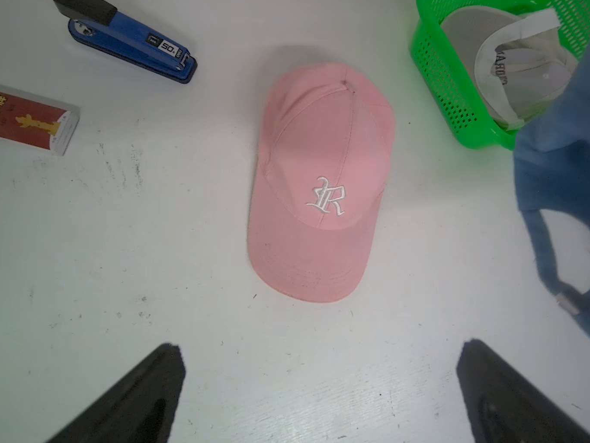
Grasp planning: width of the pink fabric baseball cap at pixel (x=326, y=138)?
15.6 cm
